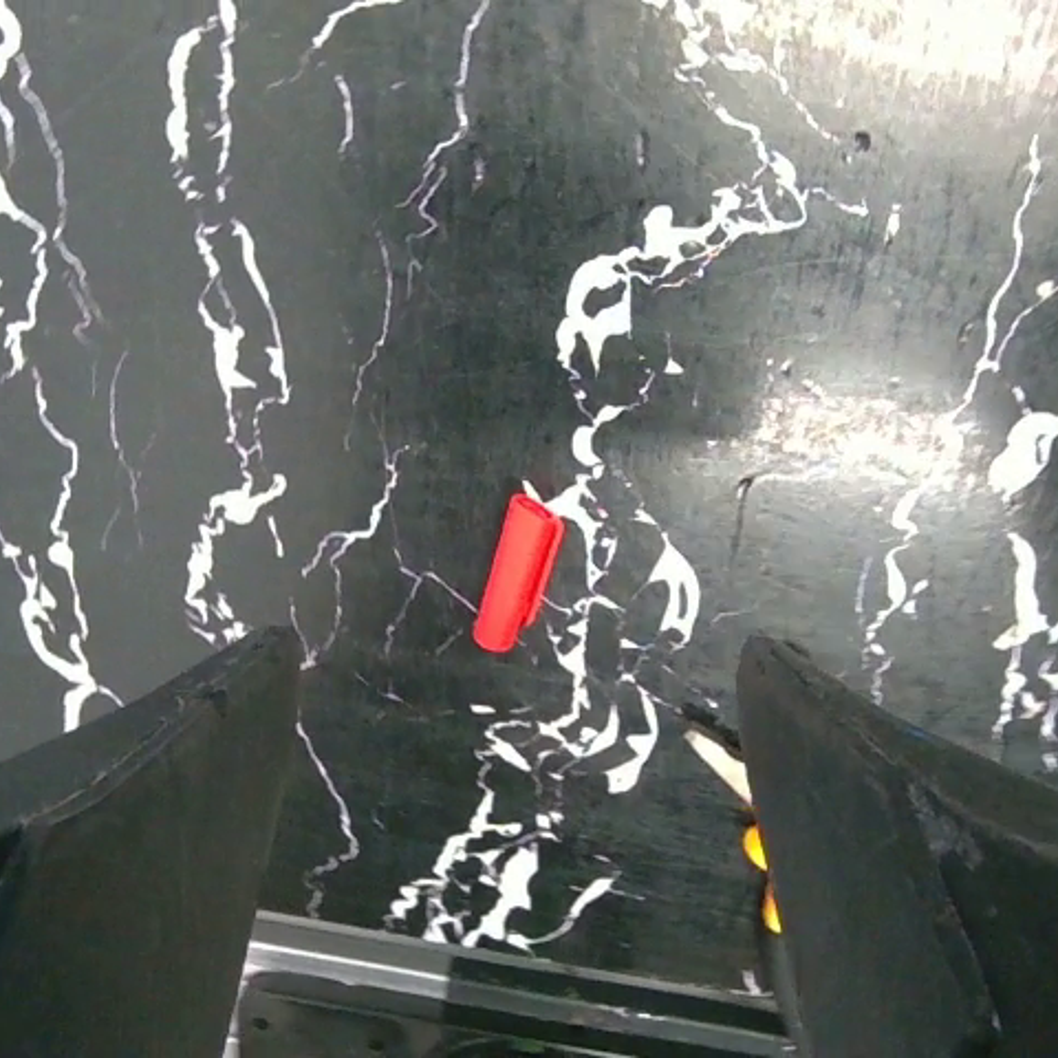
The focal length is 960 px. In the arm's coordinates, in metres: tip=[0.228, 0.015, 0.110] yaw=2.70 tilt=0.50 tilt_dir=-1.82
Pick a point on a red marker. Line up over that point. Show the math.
Red marker: pixel (534, 527)
Spot straight below the gripper: (557, 466)
Error right in the image ≈ -0.005 m
Error up in the image ≈ -0.013 m
Image right, in the arm's axes = (cos(yaw), sin(yaw)) = (cos(2.70), sin(2.70)) = (-0.904, 0.427)
Image up, in the arm's axes = (-sin(yaw), cos(yaw)) = (-0.427, -0.904)
Move = error right × image right + error up × image up = -0.005 × (-0.904, 0.427) + (-0.013) × (-0.427, -0.904) = (0.010, 0.010) m
New position = tip + move = (0.228, 0.015) + (0.010, 0.010) = (0.238, 0.025) m
Distance to move = √(0.010² + 0.010²) = 0.014 m
Lined up before moving (within 0.02 m)? 0.014 < 0.02, so yes
